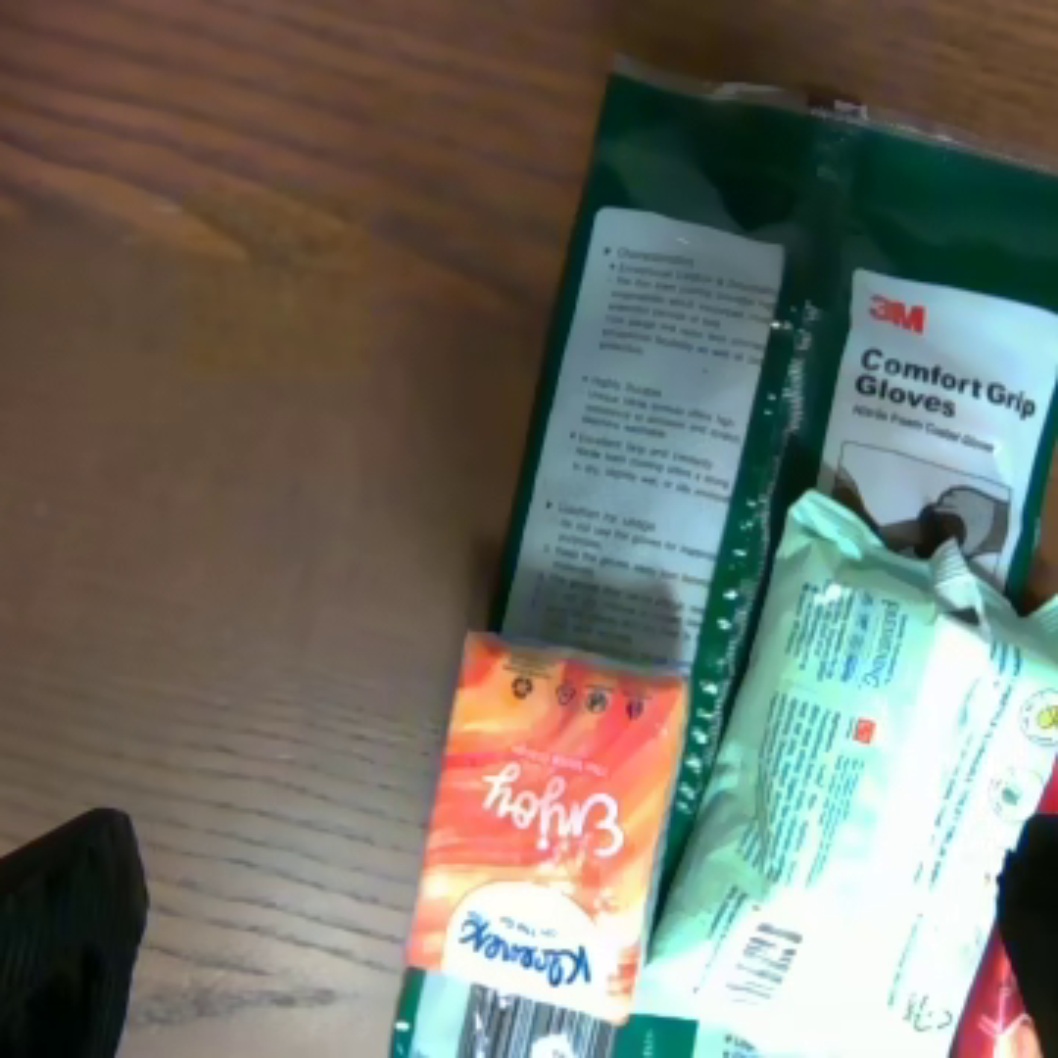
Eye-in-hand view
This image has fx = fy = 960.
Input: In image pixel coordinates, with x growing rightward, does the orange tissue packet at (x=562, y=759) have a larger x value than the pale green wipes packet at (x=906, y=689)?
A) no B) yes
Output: A)
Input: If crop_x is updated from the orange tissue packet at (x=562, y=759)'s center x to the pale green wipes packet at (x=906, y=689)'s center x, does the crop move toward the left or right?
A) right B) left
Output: A)
